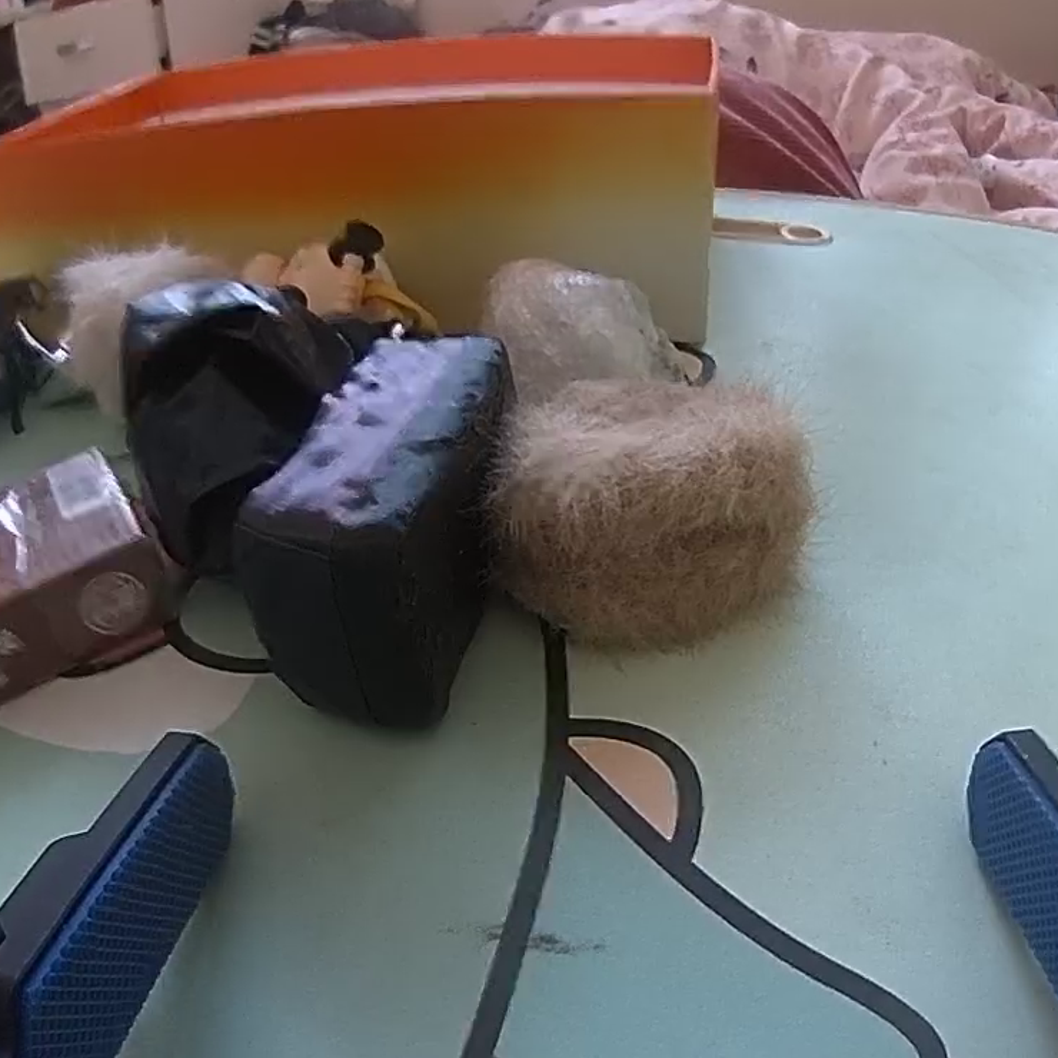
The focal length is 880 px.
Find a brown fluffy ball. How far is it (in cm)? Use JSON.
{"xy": [651, 511], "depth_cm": 13.4}
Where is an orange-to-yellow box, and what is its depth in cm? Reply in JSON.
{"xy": [475, 149], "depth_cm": 20.2}
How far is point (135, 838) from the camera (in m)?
0.080
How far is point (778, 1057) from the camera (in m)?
0.085
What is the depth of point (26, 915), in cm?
6.3
